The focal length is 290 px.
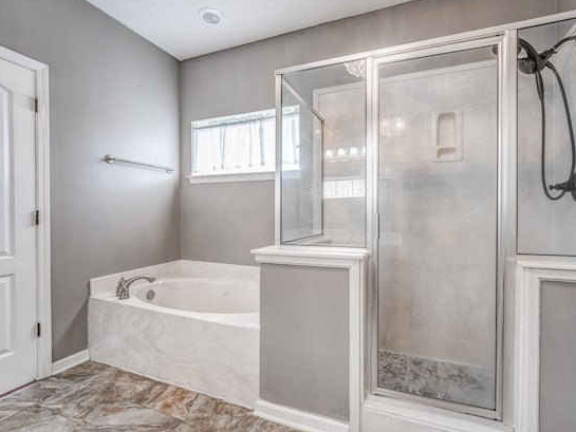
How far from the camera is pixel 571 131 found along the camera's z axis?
137 cm

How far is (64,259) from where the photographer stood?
211 cm

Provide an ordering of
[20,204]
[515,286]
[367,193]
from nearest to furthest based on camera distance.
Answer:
[515,286] → [367,193] → [20,204]

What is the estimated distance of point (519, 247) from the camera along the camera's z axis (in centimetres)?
123

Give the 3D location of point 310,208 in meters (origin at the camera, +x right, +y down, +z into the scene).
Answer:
(0.16, -0.05, 2.06)

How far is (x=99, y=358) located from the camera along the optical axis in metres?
2.18

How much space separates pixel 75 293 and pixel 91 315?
0.67 ft

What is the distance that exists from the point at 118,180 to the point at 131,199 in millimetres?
190

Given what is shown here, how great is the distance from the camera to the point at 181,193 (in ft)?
10.1

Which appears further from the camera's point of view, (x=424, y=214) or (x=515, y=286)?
(x=424, y=214)

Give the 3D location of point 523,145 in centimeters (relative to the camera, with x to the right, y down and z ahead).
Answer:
(109, -33, 130)

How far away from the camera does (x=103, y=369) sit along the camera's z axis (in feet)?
6.87

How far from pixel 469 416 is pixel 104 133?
2947 mm

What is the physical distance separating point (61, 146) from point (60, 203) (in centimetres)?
39

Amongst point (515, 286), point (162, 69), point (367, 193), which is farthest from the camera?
point (162, 69)

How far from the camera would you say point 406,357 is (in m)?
1.74

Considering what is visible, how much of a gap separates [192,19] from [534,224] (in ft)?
8.85

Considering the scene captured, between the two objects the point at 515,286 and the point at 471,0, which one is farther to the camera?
the point at 471,0

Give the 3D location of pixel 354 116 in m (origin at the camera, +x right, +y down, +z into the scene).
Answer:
(0.48, -0.71, 2.06)

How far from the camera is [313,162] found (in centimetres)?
215

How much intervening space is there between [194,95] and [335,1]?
1573 mm

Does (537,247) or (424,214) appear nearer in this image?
(537,247)

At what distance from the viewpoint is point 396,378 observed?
153cm
